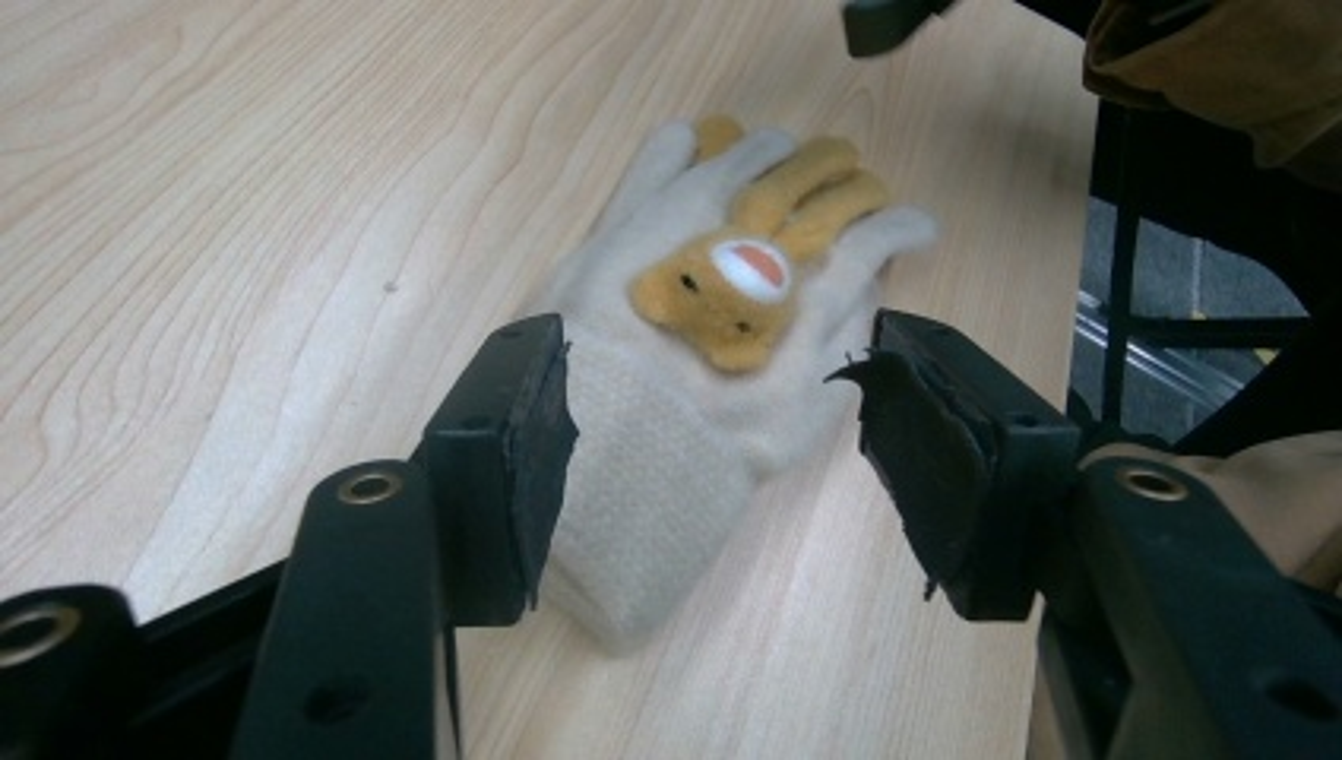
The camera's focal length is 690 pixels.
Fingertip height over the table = 10.0 cm.
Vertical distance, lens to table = 19.6 cm.
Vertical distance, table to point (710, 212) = 3.4 cm.
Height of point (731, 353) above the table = 4.5 cm.
